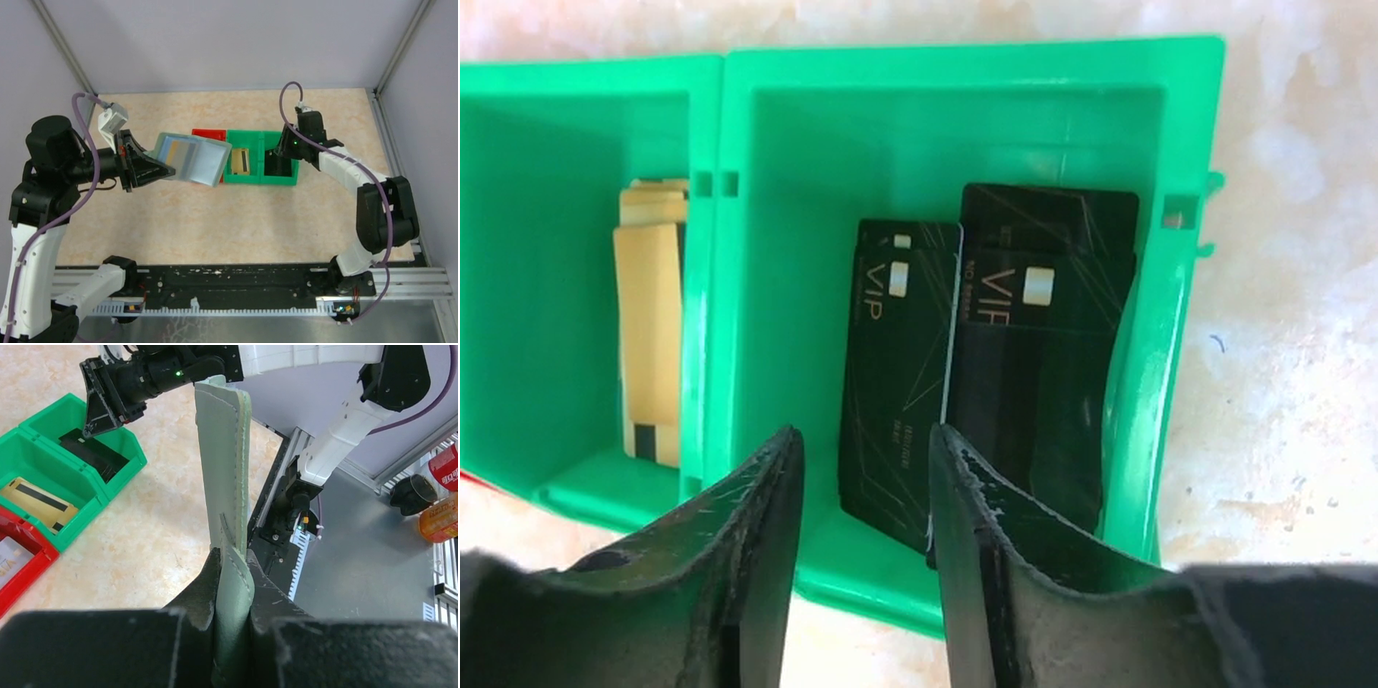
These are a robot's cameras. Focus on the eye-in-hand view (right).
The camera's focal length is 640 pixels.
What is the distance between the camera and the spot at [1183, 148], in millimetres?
around 131 millimetres
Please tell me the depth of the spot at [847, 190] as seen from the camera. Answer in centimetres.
around 20.9 centimetres
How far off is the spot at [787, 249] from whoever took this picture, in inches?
around 7.4 inches
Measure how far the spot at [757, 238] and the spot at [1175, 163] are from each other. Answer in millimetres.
around 105 millimetres
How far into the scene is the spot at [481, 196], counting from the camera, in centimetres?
around 21.4 centimetres
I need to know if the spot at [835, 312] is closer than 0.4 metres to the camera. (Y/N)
Y
